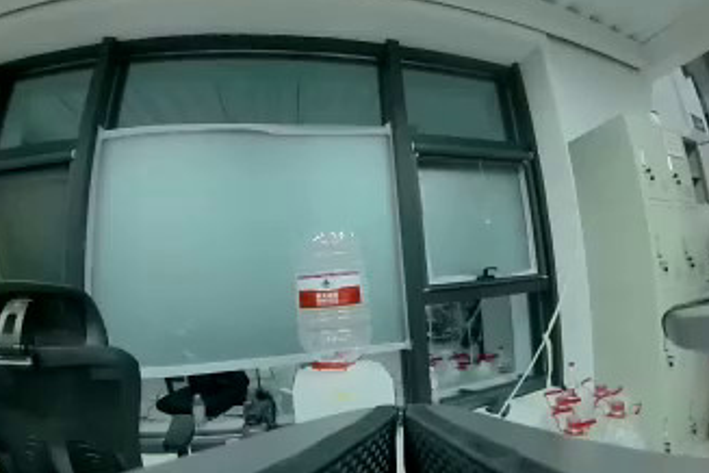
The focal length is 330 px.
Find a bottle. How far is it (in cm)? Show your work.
Position in the image: (334, 313)
Edge pixels: (298, 300), (365, 300)
Apparent size = 365 − 298 = 67 px
Actual size ≈ 20.4 cm
Distance = focal length × actual size ÷ apparent size = 330 × 20.4 ÷ 67 = 100.5 cm
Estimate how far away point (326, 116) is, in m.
1.746
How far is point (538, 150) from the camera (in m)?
1.942
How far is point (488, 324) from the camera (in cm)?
206.5
